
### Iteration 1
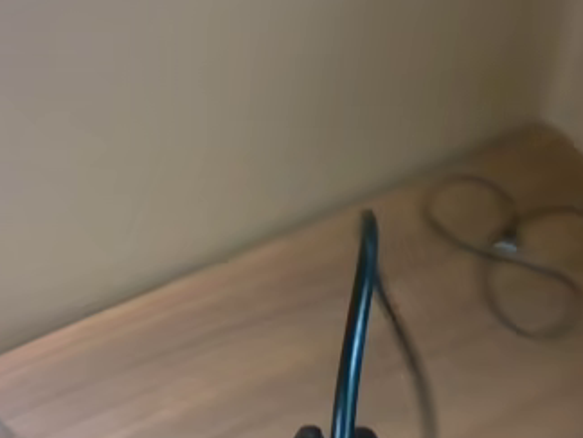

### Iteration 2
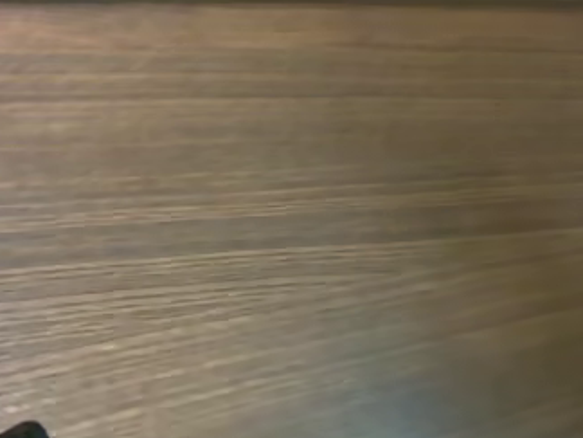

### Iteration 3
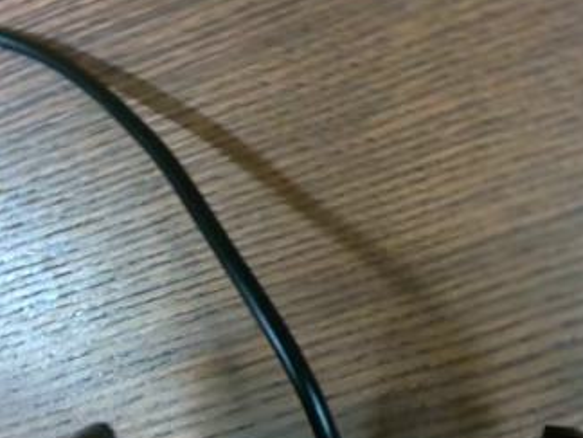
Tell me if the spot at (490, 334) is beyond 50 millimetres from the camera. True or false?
True

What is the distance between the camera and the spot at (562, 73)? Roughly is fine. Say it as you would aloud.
One hundred millimetres

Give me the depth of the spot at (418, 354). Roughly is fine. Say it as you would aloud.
One hundred seven millimetres

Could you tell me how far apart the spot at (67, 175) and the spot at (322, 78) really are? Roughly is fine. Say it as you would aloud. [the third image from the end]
Two hundred eighty-eight millimetres

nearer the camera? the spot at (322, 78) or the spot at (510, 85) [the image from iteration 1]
The spot at (322, 78)

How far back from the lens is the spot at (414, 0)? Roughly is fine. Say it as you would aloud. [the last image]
One hundred four millimetres

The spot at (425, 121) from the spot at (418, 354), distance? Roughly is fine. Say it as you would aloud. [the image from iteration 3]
Forty-three millimetres

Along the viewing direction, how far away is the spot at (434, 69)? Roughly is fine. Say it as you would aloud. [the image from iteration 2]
Three hundred eleven millimetres

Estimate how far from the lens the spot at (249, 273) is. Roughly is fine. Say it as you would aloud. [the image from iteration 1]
Seven hundred sixty-two millimetres

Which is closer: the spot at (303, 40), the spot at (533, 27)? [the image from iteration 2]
The spot at (303, 40)

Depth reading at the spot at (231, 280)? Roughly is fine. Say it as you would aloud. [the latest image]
One hundred three millimetres

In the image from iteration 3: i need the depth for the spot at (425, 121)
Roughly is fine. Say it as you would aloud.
One hundred four millimetres

